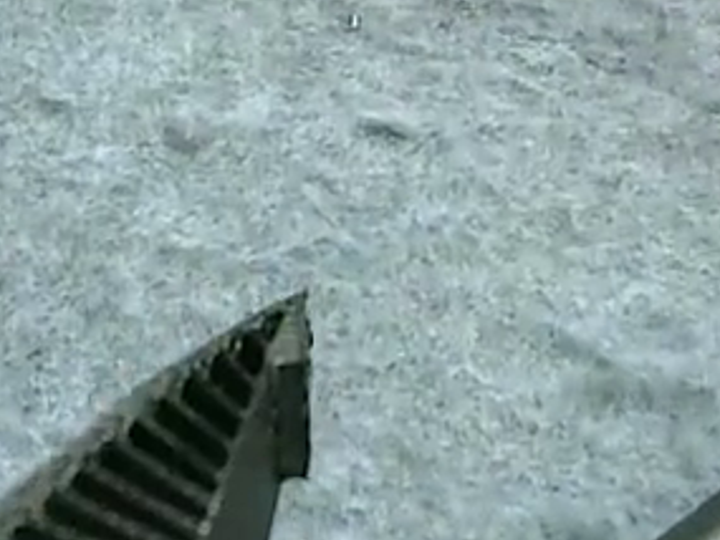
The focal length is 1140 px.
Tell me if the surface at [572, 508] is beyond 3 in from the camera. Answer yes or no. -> yes
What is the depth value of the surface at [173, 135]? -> The surface at [173, 135] is at a depth of 0.206 m.
